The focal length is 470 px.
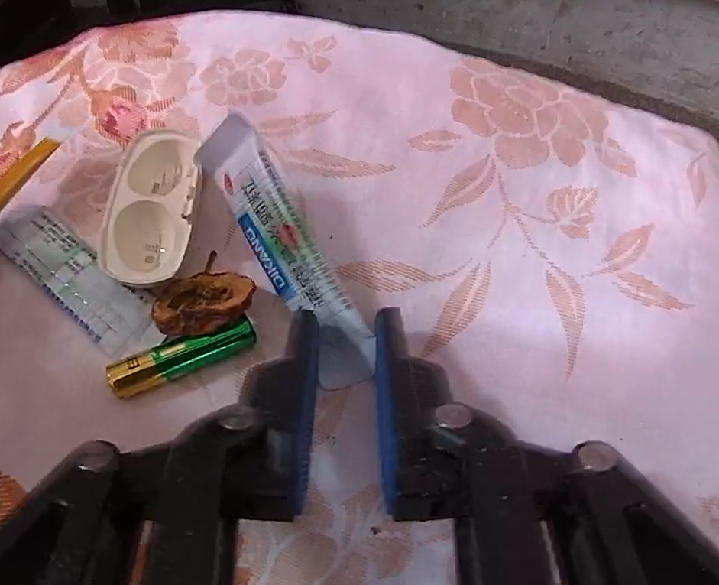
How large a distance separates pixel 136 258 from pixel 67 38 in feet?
4.173

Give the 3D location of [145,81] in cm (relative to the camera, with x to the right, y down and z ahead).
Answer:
(-8.8, -8.3, 16.3)

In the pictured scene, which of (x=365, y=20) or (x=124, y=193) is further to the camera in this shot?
(x=365, y=20)

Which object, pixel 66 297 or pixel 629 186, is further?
pixel 629 186

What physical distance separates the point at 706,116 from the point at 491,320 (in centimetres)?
114.8

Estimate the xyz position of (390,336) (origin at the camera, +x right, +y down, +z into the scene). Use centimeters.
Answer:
(0.7, 1.0, 10.6)

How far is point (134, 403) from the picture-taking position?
0.111 m

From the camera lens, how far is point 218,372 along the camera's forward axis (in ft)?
0.389

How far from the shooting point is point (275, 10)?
0.911 metres

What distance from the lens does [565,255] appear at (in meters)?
0.130

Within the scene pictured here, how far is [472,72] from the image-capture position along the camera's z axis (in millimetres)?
163

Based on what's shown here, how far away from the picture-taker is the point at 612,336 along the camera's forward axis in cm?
11.8

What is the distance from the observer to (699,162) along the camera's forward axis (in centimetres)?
15.0

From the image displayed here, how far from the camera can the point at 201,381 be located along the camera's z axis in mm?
117

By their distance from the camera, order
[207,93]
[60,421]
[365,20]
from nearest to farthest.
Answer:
[60,421]
[207,93]
[365,20]

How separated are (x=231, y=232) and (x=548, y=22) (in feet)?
3.149

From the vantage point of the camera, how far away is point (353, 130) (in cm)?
15.1

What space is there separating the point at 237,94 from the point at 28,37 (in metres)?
1.322

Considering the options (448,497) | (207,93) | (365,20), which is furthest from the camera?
(365,20)

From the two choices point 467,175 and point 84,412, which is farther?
point 467,175

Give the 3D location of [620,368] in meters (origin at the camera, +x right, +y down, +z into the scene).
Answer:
(0.070, 0.023, 0.113)

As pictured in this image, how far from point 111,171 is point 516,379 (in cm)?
14.5

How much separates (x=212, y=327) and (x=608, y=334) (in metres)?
0.108
